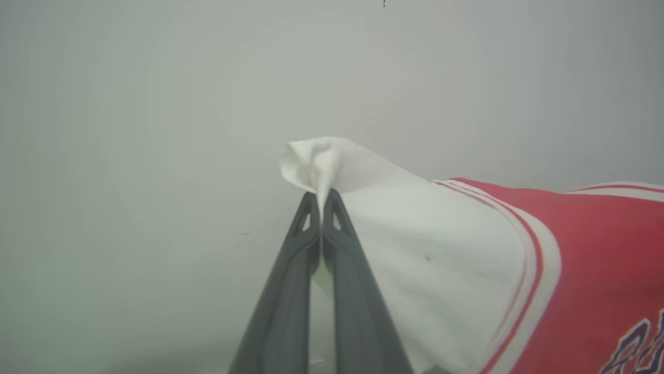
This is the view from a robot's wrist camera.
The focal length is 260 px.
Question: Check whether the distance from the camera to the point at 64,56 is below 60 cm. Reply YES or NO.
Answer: YES

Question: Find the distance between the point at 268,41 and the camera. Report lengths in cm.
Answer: 33.3 cm

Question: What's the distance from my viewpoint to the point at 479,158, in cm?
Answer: 41.8 cm

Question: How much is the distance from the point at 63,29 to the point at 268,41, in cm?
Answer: 27.3 cm

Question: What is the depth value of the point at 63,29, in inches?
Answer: 12.2 in

